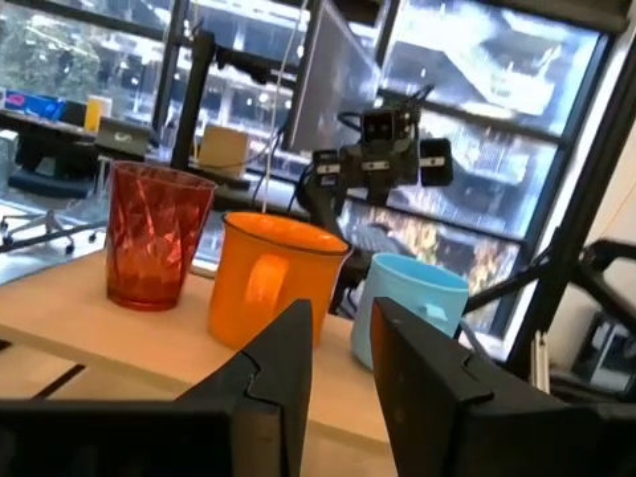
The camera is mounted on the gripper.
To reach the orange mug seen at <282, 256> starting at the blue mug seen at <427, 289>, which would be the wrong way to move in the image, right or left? right
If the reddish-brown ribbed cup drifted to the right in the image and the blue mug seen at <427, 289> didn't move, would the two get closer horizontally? yes
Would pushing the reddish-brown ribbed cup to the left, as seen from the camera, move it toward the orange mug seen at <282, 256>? no
